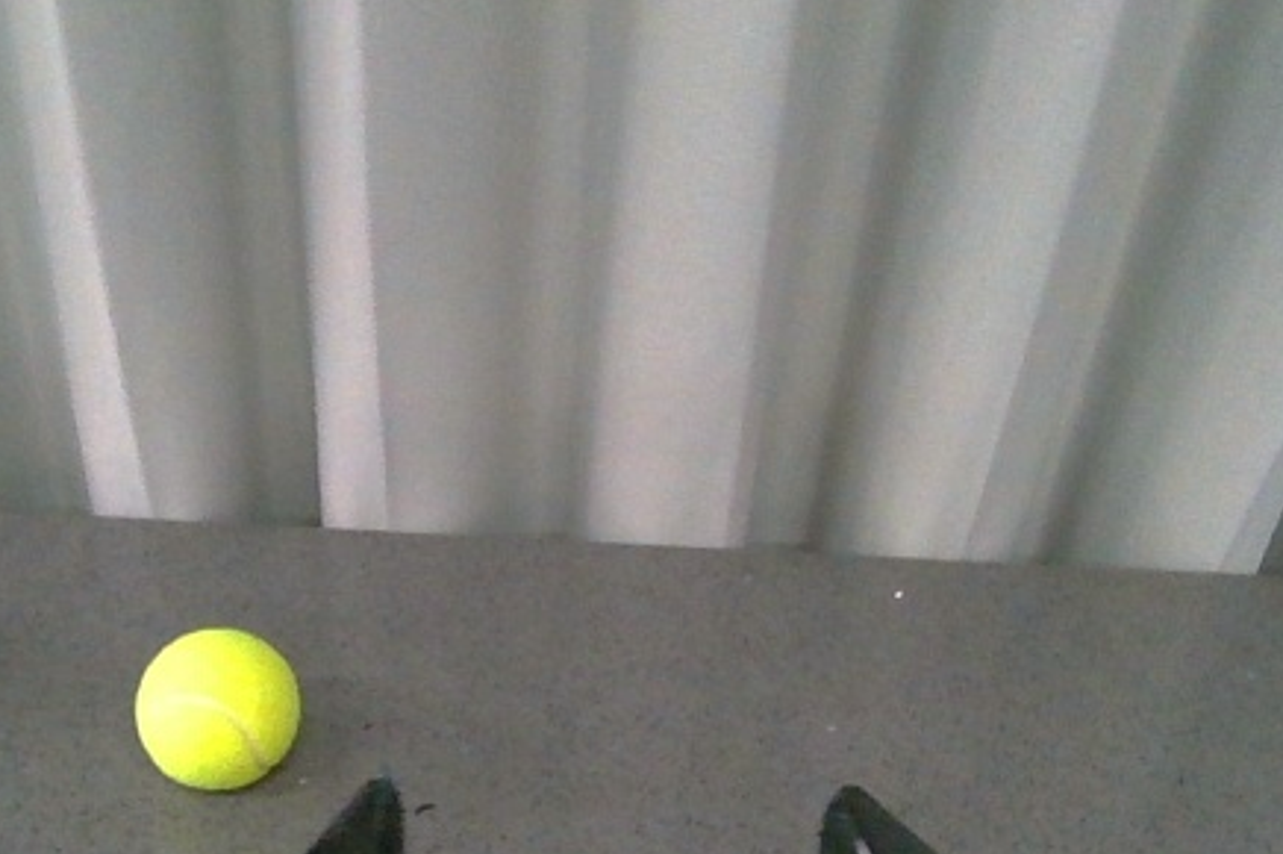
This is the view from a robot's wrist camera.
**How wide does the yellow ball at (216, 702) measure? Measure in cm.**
6.6 cm

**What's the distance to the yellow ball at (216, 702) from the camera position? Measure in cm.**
47.3 cm

